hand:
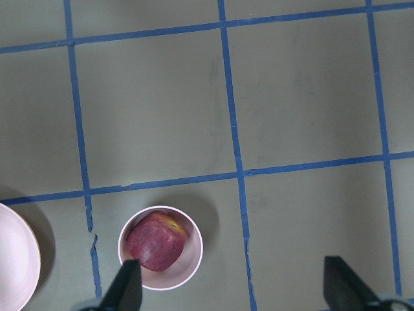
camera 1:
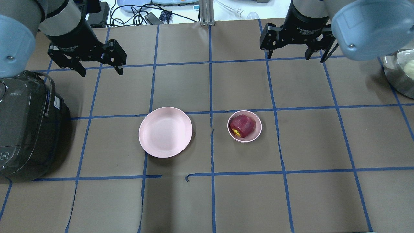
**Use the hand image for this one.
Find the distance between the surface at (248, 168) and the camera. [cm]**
The z-distance from the camera to the surface at (248, 168) is 47.5 cm.

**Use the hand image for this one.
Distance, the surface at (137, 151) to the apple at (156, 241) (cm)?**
The estimated distance from the apple at (156, 241) to the surface at (137, 151) is 14.6 cm.

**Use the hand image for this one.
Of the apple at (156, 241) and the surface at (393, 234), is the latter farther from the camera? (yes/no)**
Yes

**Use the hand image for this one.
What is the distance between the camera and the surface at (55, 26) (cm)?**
From where the picture was taken, the surface at (55, 26) is about 46.9 cm away.

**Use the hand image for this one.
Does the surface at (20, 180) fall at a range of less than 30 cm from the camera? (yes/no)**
No

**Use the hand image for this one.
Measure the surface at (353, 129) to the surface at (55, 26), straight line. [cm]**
Measured in 3D, the distance from the surface at (353, 129) to the surface at (55, 26) is 49.7 cm.

